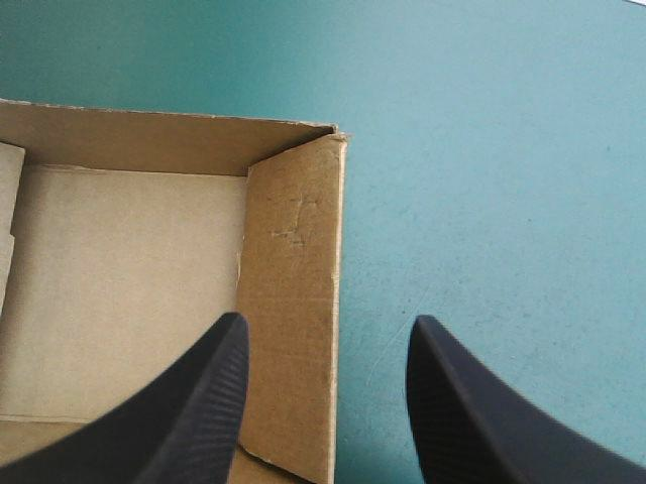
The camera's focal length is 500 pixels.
Prompt: Would you say the box at column 159, row 222 is left or right of the gripper?
Response: Left.

Prompt: How much more forward travel do the fingers need to be level with the box at column 159, row 222, in inches?
Response: 9.1in.

